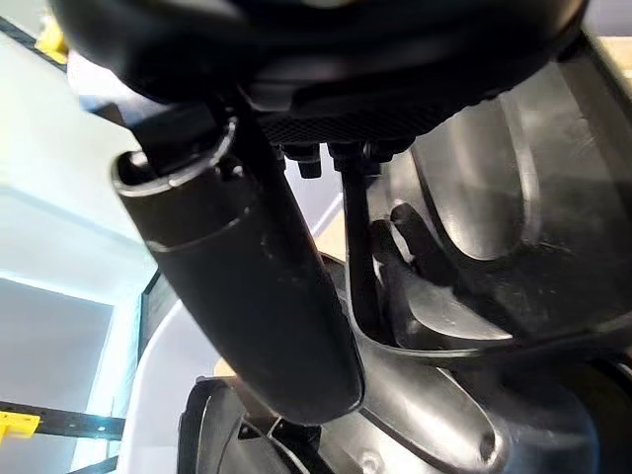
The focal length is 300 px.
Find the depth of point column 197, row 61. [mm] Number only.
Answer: 45
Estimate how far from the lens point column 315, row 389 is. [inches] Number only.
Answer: 3.0
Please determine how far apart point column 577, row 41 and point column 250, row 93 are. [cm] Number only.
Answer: 21.3
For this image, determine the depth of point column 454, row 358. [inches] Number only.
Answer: 5.9
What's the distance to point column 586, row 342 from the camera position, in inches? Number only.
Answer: 4.5
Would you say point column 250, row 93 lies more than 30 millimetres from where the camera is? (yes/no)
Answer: Yes
